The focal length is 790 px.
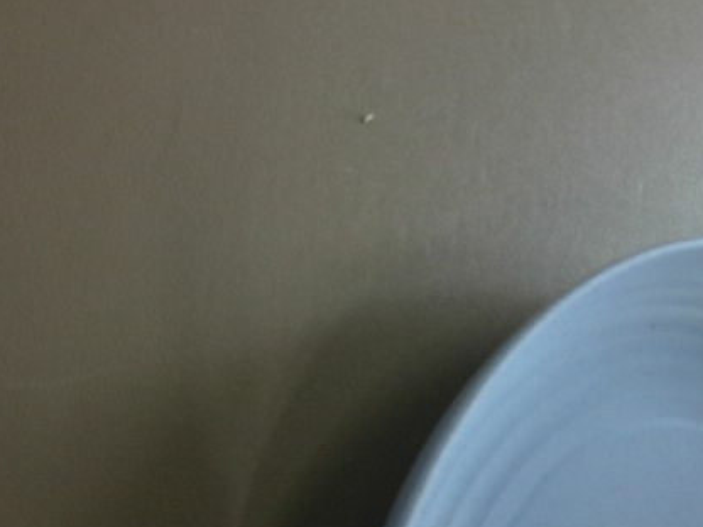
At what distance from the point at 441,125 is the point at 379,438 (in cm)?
7.8

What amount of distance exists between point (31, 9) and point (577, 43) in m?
0.143

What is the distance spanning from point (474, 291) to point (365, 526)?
0.063 meters

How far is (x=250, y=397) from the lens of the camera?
0.166 meters

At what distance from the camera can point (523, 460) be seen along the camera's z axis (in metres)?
0.189

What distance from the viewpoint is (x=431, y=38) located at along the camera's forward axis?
0.659 feet

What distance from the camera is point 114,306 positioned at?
0.507 feet

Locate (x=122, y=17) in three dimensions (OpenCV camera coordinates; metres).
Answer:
(-0.047, -0.051, 0.163)

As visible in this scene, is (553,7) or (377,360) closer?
(377,360)

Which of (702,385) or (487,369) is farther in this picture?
(702,385)

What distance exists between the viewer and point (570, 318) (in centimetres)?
18.9

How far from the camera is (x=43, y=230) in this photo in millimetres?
150

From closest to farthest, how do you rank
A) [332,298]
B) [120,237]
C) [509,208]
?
[120,237]
[332,298]
[509,208]

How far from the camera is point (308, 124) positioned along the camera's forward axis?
0.594 feet

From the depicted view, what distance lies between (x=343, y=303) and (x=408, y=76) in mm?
59

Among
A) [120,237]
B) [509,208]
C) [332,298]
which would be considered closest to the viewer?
[120,237]

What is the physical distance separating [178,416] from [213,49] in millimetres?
79

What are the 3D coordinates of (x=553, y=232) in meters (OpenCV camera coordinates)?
(0.053, -0.008, 0.213)

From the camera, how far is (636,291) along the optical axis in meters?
0.196

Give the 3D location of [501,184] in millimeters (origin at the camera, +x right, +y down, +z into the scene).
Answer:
(38, -20, 206)

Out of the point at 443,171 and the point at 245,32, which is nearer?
the point at 245,32

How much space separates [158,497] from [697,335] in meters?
0.144

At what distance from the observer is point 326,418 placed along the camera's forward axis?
174 mm
